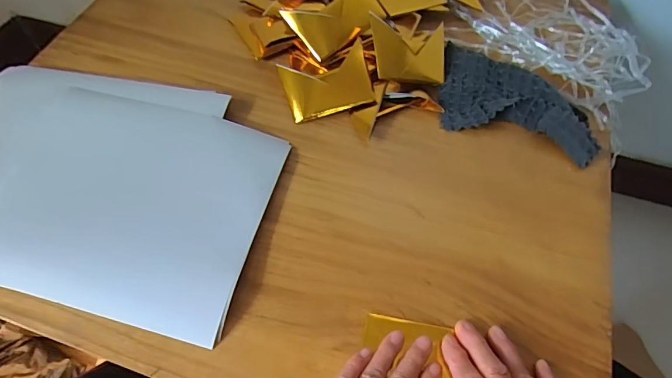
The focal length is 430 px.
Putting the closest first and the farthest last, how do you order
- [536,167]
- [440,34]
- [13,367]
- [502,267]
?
[502,267] < [536,167] < [440,34] < [13,367]

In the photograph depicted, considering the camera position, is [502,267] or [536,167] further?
[536,167]

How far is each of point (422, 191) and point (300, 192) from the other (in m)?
0.124

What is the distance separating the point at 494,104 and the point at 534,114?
45 millimetres

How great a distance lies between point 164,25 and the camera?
0.545 metres

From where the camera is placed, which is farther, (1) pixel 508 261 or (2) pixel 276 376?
(1) pixel 508 261

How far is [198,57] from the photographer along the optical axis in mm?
527

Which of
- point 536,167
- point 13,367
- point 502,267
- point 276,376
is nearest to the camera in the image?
point 276,376

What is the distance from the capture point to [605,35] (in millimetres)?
556

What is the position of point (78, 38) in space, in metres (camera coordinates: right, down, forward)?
(-0.320, -0.187, 0.528)

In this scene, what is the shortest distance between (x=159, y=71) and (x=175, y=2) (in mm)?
119

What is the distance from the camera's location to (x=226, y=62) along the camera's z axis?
0.525m

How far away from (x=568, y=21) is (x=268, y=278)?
503mm

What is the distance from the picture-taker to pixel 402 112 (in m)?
0.482

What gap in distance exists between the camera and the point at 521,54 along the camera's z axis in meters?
0.527

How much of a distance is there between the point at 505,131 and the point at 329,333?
0.290 m

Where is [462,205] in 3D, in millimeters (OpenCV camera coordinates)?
(127, 16, 428)

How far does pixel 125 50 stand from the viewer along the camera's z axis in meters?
0.529

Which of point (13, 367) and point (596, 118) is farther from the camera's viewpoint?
point (13, 367)

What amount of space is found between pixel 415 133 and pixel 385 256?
0.152m

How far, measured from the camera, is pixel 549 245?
1.312 feet

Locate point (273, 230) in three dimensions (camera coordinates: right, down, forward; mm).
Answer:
(-60, 40, 407)

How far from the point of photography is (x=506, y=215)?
420 millimetres
